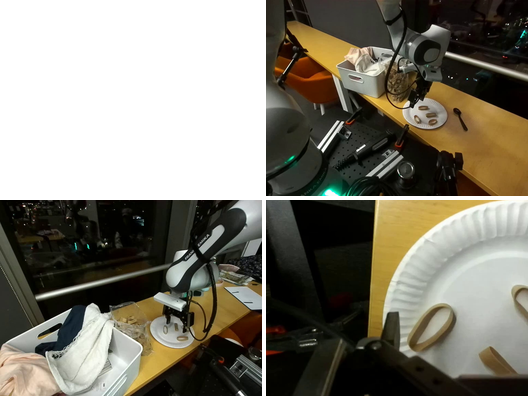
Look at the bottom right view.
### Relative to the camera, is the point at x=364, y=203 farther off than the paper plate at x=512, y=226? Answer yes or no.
yes

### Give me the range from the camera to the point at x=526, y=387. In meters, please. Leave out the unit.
0.087

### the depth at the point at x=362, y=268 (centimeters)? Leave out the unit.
104.8

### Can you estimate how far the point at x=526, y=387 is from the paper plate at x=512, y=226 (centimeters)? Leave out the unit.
15.1

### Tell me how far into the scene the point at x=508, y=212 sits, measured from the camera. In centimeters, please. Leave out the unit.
19.3

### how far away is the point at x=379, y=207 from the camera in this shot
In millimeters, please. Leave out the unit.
229

